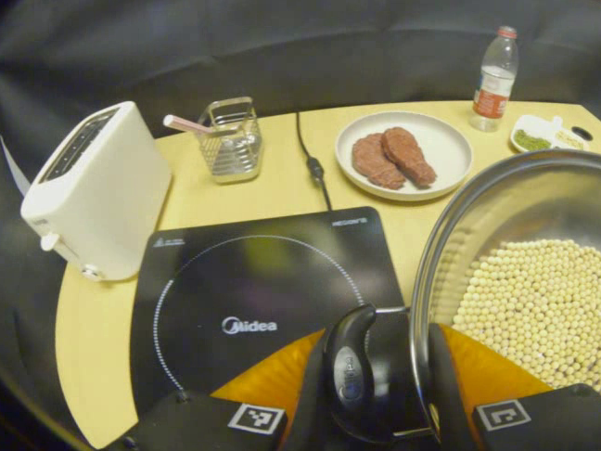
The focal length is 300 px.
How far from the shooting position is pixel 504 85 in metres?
0.177

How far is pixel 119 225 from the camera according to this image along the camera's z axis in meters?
0.169

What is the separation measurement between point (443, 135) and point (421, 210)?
0.093 meters

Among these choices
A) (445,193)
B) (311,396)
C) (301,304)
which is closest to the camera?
(311,396)

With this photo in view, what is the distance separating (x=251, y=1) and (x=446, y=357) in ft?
1.034

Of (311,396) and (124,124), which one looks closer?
(311,396)

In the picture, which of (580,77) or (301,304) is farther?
(580,77)

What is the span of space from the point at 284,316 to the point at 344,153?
0.501 ft

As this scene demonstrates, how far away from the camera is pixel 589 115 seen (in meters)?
0.219

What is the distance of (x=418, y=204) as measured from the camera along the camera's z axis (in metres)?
0.191

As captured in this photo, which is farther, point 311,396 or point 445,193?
point 445,193

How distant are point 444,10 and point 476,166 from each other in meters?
0.181

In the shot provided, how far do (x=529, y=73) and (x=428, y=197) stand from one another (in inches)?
10.28

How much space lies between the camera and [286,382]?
9.4 cm

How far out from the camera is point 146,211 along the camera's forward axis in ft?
0.655

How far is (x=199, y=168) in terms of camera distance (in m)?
0.256

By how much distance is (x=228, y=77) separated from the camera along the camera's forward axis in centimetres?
26.2

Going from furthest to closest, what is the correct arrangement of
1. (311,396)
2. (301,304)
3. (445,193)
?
(445,193), (301,304), (311,396)

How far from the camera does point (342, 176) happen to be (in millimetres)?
219

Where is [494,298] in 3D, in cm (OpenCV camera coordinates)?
(10.9, 5.2, 14.1)

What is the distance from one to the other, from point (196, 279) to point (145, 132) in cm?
13.9

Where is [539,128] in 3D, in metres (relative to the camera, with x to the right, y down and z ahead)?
(0.227, -0.105, 0.203)

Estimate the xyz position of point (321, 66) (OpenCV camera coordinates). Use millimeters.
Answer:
(12, -176, 253)
